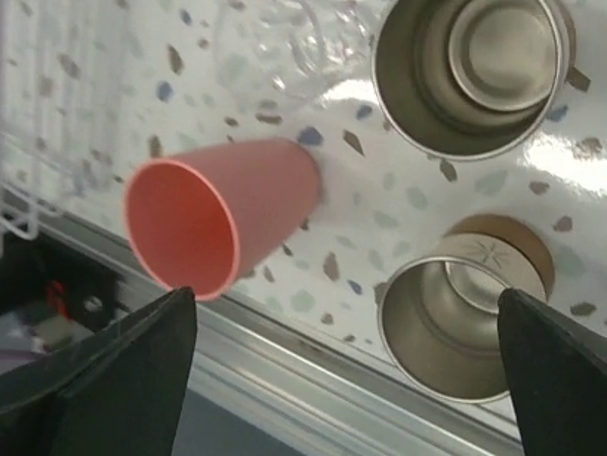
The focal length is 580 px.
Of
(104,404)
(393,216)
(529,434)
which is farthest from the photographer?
(393,216)

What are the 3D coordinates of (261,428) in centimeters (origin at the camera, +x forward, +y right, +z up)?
(48.4, -3.4, -16.6)

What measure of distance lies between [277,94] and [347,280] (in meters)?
0.131

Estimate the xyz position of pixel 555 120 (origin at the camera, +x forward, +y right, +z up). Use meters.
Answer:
(0.291, 0.130, 0.055)

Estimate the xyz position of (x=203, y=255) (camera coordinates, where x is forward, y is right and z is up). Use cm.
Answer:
(34.8, -5.8, -1.6)

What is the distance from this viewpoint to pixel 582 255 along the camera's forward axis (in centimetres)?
30.5

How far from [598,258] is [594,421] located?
24.4cm

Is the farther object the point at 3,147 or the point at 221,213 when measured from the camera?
the point at 3,147

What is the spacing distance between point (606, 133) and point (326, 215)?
0.176 m

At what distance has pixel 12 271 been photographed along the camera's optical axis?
51.7 centimetres

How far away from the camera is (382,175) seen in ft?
1.158

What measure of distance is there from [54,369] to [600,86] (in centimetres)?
27.4

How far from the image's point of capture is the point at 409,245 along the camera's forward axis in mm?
359

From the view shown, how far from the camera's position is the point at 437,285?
338 millimetres

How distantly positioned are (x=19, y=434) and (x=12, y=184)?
21.18 inches

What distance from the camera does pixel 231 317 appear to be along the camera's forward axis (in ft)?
1.511

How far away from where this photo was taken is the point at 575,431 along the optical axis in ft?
0.308

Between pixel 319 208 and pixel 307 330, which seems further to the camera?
pixel 307 330

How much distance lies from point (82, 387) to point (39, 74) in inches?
18.10

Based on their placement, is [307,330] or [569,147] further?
[307,330]

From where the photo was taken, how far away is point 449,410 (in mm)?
383

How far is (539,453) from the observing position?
111mm

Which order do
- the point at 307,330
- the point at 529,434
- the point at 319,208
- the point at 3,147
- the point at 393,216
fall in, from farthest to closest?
the point at 3,147, the point at 307,330, the point at 319,208, the point at 393,216, the point at 529,434
